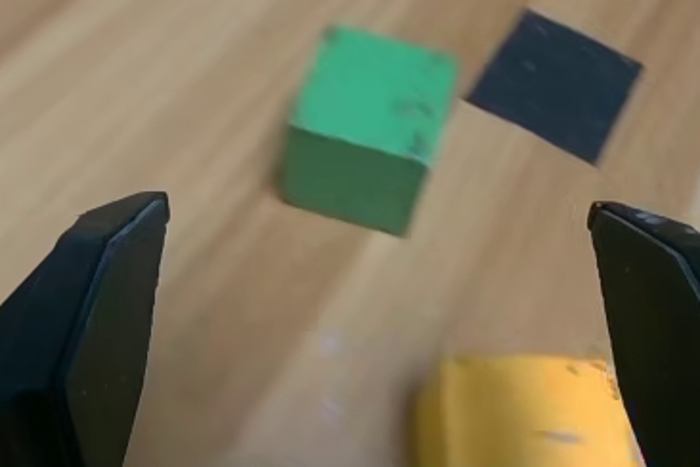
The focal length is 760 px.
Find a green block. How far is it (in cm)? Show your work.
Pixel: (366, 123)
Edge pixels: (339, 217), (392, 38)
Span in pixels = √((392 − 339)² + (217 − 38)²) = 187 px
Real span ≈ 5.3 cm
Distance from the camera = focal length × real span ÷ span in pixels = 760 × 5.3 ÷ 187 = 21.5 cm
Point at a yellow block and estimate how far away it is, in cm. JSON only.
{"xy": [536, 423], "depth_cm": 15.9}
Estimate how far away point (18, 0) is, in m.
0.267
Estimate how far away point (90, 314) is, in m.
0.084
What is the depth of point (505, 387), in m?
0.164
